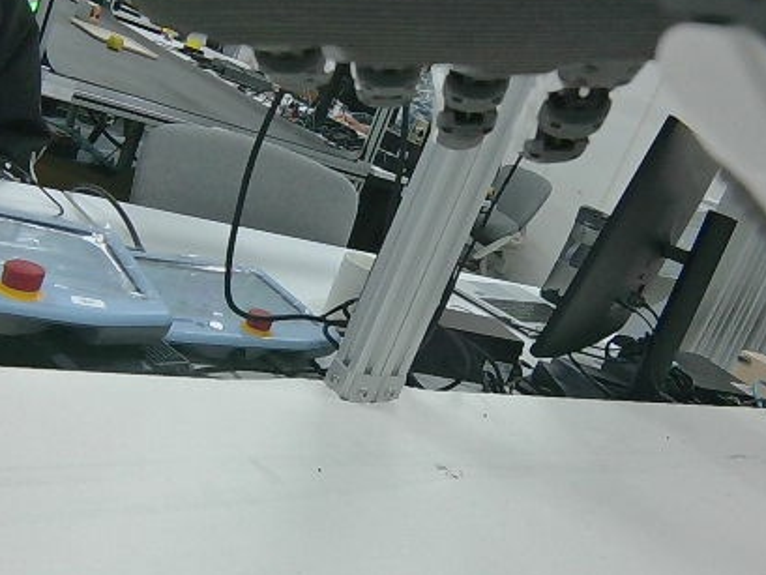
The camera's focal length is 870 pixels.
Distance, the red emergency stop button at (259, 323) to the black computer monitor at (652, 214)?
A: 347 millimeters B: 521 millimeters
B
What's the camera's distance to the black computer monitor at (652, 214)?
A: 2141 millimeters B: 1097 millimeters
B
